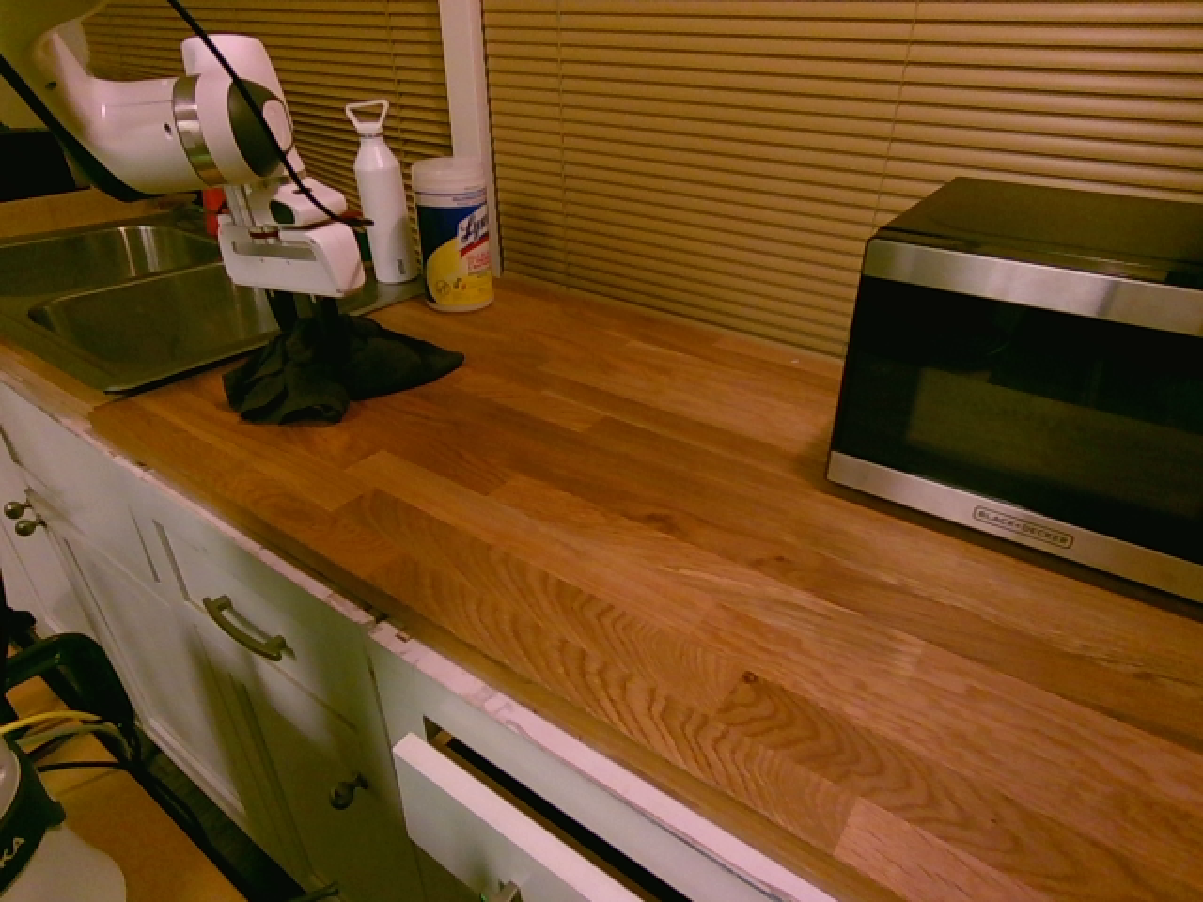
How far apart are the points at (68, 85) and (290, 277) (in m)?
0.26
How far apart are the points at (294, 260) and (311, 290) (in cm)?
3.5
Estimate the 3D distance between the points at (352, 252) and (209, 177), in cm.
15.1
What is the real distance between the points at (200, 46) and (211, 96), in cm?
9.3
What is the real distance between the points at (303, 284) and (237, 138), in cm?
18.5
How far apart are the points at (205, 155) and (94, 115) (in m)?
0.09
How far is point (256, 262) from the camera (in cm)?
84.1
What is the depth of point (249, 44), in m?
0.71
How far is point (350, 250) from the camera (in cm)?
79.0
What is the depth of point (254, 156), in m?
0.67
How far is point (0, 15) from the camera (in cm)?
49.6
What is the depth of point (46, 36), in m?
0.52
